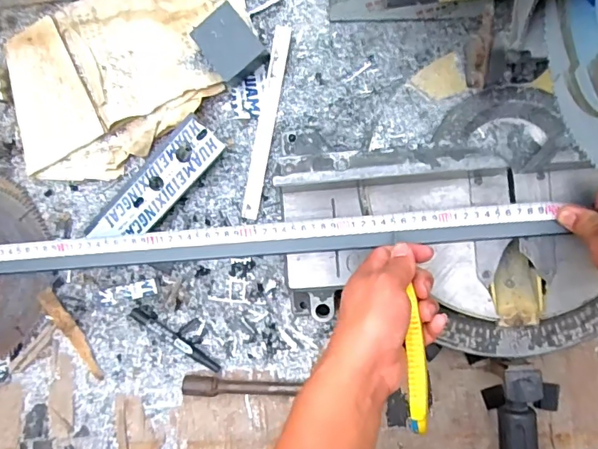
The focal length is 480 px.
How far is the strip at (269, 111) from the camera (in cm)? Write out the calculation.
Edges: (283, 25), (247, 220)
Physical span ≈ 24.9 cm
Span in pixels = √((283 − 247)² + (220 − 25)²) = 198 px
Distance = focal length × physical span ÷ span in pixels = 480 × 24.9 ÷ 198 = 60.4 cm
